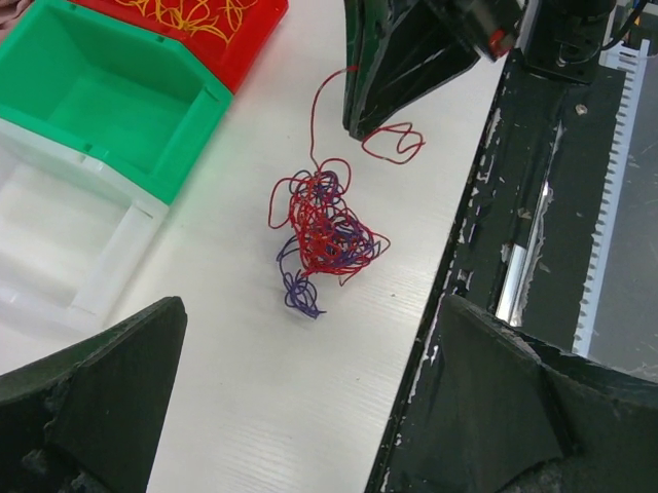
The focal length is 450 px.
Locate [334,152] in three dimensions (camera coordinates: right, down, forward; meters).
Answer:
(0.005, -0.089, 0.423)

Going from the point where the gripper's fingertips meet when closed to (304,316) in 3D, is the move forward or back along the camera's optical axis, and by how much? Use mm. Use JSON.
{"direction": "forward", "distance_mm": 227}

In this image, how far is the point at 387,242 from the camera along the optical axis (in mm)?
397

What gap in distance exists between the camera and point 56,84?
417 mm

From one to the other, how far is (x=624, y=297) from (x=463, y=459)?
195mm

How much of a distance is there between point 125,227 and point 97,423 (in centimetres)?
29.2

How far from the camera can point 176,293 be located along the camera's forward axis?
38.0cm

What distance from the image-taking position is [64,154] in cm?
33.4

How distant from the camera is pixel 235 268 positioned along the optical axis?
388mm

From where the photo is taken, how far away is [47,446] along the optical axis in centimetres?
7.1

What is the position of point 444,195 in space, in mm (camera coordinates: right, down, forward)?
(106, -47, 411)

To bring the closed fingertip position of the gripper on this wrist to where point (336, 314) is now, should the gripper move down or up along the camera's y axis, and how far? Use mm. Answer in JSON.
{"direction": "down", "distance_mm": 39}

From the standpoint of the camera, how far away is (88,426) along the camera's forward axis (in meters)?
0.084

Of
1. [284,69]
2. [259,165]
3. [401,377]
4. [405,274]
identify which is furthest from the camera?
[284,69]

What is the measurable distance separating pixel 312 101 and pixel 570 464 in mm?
411

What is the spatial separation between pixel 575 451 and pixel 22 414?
0.285 ft

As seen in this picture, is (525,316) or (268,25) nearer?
(525,316)

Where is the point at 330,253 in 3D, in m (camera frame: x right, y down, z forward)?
(0.001, 0.005, 0.358)

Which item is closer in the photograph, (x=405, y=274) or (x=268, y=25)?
(x=405, y=274)

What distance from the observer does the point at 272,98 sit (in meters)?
0.440

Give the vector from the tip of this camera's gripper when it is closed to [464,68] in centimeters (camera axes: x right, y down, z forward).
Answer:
(7.8, -11.3, 8.7)

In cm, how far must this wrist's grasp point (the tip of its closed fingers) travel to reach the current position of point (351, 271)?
23.1

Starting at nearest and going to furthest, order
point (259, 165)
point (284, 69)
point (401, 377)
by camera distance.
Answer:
point (401, 377) → point (259, 165) → point (284, 69)

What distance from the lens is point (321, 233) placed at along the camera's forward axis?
0.356 metres

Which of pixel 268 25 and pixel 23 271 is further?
pixel 268 25

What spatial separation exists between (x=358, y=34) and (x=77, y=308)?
27.9 cm

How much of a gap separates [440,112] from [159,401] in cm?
39.2
